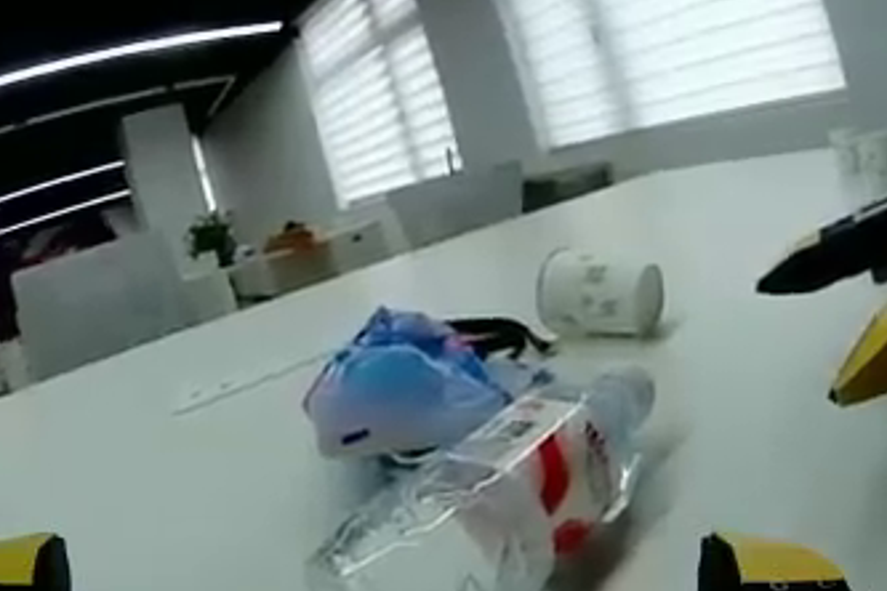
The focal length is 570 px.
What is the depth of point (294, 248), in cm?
376.4
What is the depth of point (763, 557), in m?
0.077
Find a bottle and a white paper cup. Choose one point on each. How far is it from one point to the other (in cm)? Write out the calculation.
Bottle: pixel (451, 552), depth ~ 15.1 cm
White paper cup: pixel (587, 291), depth ~ 40.5 cm
Offset across the image ~ 14.6 cm
Depth offset = 40.5 - 15.1 = 25.4 cm
Straight-line distance = sqrt(offset across the image**2 + depth offset**2) = sqrt(14.6**2 + 25.4**2) = 29.3 cm
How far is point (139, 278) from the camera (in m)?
1.387
